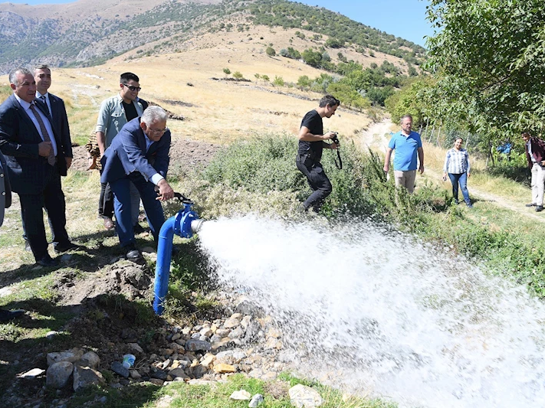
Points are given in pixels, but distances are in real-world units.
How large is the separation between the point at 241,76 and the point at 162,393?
61999 mm

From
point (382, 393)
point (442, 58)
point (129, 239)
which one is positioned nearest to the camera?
point (382, 393)

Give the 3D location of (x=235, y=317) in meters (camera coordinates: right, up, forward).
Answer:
(-0.36, -1.12, 4.01)

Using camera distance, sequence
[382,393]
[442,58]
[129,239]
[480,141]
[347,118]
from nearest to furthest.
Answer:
[382,393]
[129,239]
[442,58]
[480,141]
[347,118]

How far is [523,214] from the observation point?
846 cm

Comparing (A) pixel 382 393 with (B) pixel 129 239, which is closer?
(A) pixel 382 393

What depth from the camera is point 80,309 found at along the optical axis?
3406 millimetres

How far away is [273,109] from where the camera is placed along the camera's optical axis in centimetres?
3279

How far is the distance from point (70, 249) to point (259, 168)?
10.1 feet

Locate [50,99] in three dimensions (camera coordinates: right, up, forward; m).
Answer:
(-2.39, 1.13, 4.45)

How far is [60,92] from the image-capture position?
92.6 ft

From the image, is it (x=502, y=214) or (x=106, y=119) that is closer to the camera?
(x=106, y=119)

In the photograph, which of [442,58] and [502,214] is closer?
[502,214]

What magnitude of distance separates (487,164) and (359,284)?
12.4 metres

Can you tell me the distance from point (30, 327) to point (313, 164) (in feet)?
11.8

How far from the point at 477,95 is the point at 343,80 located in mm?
56227

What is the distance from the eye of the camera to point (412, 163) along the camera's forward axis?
677 centimetres

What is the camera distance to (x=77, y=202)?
7.00 m

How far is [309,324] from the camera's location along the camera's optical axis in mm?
3782

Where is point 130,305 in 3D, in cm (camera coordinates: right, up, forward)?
(-127, -91, 367)

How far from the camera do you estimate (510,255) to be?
186 inches

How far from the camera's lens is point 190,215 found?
3.58m

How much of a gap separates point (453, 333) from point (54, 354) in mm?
3331
